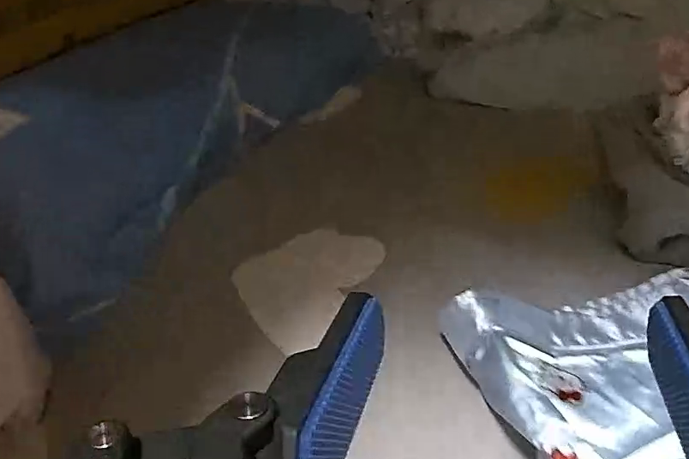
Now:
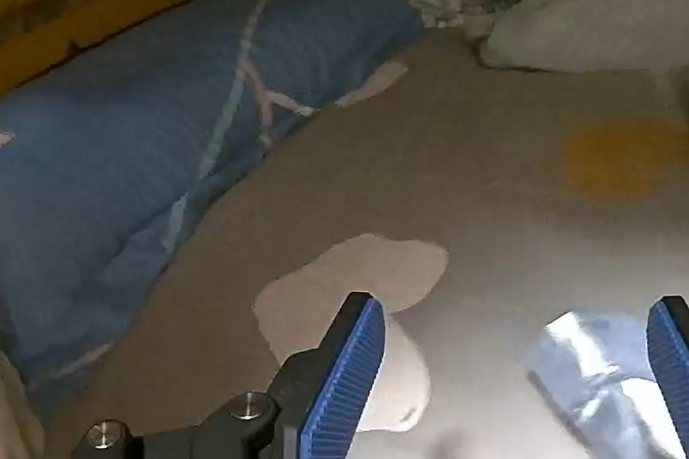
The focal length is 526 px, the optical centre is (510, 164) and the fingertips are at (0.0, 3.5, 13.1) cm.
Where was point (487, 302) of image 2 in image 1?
[414, 287]
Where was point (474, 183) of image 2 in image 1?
[412, 196]
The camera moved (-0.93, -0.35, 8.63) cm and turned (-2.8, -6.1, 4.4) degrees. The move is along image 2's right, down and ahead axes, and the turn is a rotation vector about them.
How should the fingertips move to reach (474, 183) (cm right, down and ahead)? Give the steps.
Same point in image 1: (412, 196)
Lens distortion: small
Without the rotation = (412, 196) rotated by (2.8, 6.1, -4.4) degrees = (471, 175)
Disparity in y = 175 - 183 = -8 px, too small to triangulate
Estimated depth ≈ 36.5 cm
Right of the camera = (x - centre x) · depth / focal length = (474 - 510) · 36.5 / 526 = -2.5 cm
Down from the camera = (y - centre y) · depth / focal length = (183 - 164) · 36.5 / 526 = 1.3 cm
Offset = (right, down, depth) - fingertips = (-2.5, 1.3, 36.5) - (0.0, 3.5, 13.1) = (-2.5, -2.2, 23.4) cm
Between the fingers? no
